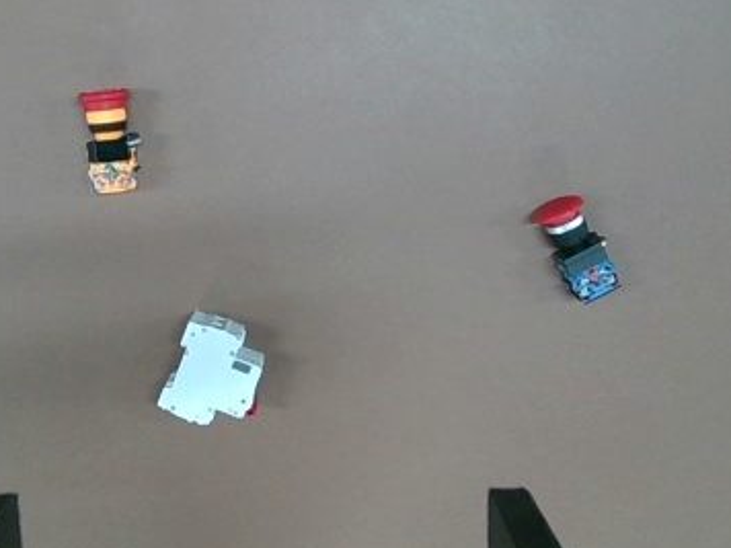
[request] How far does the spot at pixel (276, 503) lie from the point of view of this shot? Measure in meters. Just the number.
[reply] 0.675
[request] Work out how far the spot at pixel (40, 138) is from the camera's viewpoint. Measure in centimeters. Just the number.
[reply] 59.7
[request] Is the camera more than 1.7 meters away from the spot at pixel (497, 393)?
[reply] nope
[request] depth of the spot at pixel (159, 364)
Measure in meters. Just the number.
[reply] 0.642
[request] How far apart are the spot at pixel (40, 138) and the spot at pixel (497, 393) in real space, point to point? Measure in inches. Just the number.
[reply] 16.5
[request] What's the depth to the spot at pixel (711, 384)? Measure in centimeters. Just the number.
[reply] 67.7
